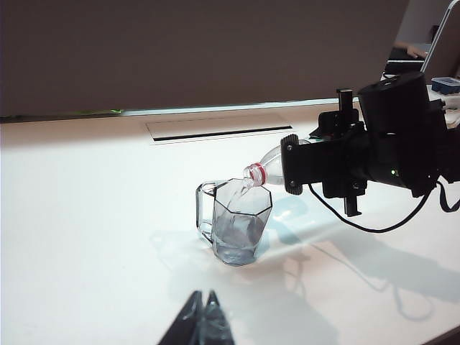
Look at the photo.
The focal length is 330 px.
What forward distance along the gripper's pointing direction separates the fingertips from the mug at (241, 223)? Close to 10.6 in.
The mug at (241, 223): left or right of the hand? Looks like right.
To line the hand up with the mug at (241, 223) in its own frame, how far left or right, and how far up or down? Move the gripper 0.5 in right and 7.1 in down.
